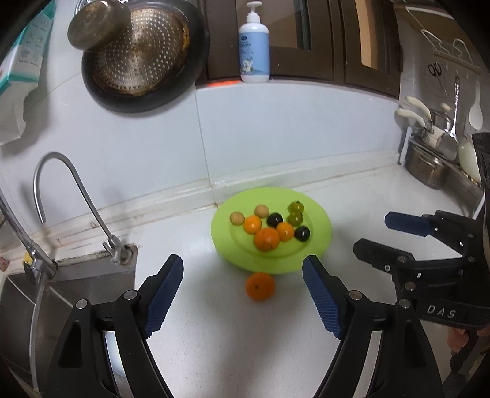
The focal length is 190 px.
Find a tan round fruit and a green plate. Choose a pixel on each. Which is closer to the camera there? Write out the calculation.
Tan round fruit: pixel (261, 210), depth ≈ 35.3 cm
Green plate: pixel (233, 243), depth ≈ 31.1 cm
Depths: 31.1 < 35.3
Answer: green plate
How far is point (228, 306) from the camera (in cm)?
23.6
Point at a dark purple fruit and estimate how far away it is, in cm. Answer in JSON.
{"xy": [302, 234], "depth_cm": 29.9}
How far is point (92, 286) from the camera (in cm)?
26.7
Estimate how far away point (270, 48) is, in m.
0.30
